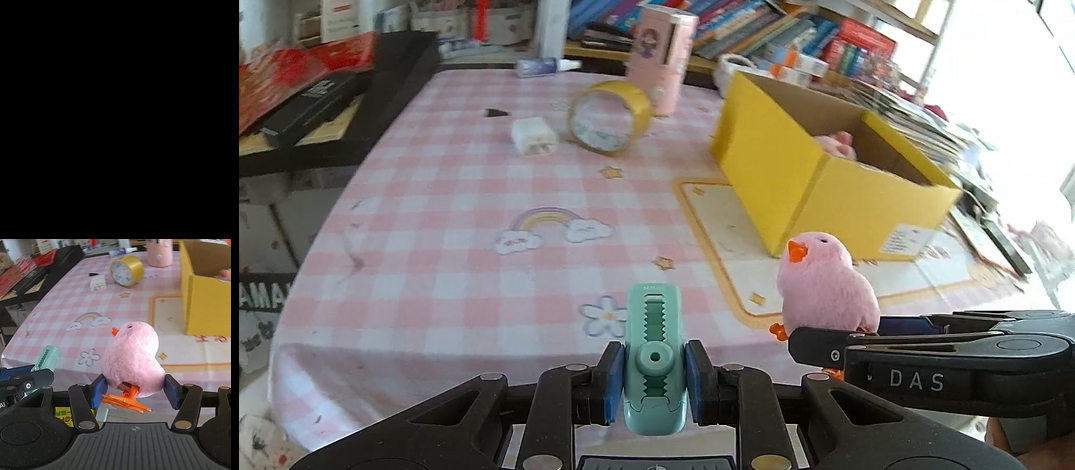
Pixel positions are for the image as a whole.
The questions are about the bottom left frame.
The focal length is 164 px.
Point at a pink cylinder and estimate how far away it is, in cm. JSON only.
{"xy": [159, 243], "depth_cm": 44.0}
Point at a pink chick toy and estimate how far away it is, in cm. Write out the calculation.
Position in the image: (133, 360)
Edges: (101, 369), (160, 365)
Size in pixels = √((160 − 101)² + (369 − 365)²) = 59 px
True size ≈ 4.8 cm
Depth = focal length × true size / size in pixels = 164 × 4.8 / 59 = 13.3 cm
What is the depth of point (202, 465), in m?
0.04
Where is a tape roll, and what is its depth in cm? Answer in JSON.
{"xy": [127, 271], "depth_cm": 38.8}
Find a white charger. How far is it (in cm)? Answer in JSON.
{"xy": [98, 283], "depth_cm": 43.1}
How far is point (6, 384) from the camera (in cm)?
9.8
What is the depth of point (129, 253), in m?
0.64
